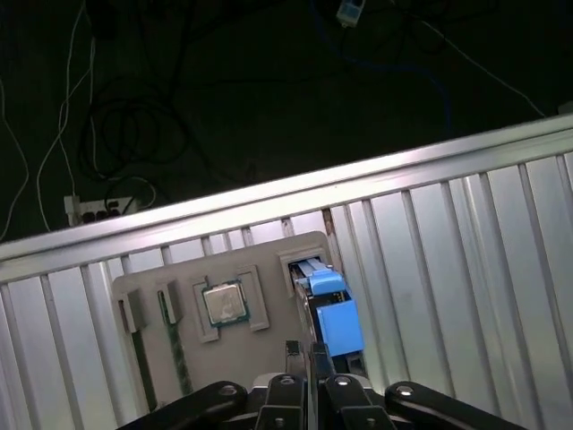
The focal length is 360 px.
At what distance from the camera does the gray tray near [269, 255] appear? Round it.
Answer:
33 centimeters.
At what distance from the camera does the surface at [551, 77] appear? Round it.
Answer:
119 centimeters.
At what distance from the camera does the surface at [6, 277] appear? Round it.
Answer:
34 centimeters.
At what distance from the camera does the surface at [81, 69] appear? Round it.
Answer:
117 centimeters.
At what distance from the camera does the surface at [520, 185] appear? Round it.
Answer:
35 centimeters.
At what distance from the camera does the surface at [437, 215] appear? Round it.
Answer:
34 centimeters.
